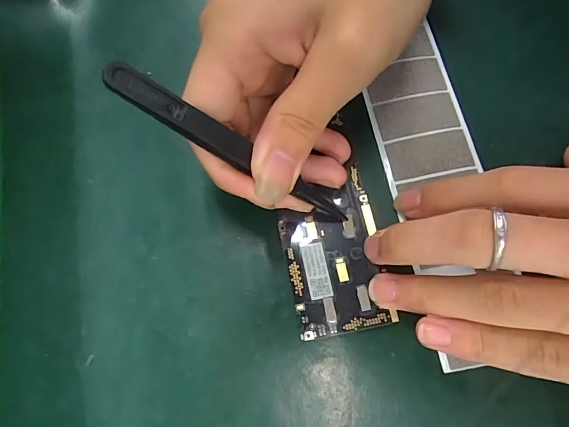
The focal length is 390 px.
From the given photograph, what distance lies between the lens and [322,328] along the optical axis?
0.173 metres

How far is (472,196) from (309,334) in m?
0.089

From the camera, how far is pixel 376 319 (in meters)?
0.173

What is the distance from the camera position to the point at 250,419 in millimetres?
165

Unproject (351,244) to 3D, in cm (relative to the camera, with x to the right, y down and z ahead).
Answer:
(3.1, 1.4, 18.3)

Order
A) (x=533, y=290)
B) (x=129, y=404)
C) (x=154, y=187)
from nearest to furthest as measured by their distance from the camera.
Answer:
1. (x=533, y=290)
2. (x=129, y=404)
3. (x=154, y=187)

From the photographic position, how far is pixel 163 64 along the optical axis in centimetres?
22.1

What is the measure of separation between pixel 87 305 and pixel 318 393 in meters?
0.110

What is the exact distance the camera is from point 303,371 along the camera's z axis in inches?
6.68

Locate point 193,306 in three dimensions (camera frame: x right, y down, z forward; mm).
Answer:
(-42, 42, 180)

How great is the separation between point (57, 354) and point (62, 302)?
2.2 cm

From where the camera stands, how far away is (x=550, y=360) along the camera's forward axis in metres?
0.131

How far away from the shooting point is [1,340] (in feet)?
0.571

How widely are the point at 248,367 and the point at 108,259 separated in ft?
0.270

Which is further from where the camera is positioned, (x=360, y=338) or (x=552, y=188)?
(x=360, y=338)

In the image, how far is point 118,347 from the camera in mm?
174

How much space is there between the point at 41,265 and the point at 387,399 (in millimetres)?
165

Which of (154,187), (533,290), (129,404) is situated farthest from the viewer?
(154,187)

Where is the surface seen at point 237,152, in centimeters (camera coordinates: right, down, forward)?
(-1.8, -2.3, 15.1)

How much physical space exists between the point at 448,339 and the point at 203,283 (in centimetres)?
10.6

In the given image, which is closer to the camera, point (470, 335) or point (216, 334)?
point (470, 335)

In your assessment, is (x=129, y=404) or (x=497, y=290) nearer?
(x=497, y=290)

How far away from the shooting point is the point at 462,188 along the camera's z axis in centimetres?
16.1
